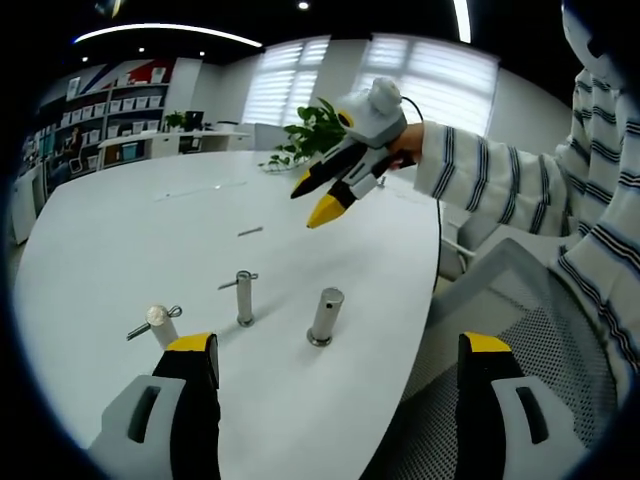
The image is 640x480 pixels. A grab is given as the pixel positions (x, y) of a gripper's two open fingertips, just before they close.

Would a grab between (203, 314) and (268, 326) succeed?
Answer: No

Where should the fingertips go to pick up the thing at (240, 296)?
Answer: [[233, 323], [253, 281]]

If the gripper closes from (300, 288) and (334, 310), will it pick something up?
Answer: No

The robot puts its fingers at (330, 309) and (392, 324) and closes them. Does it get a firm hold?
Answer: No

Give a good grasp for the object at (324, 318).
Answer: [[308, 304], [342, 331]]

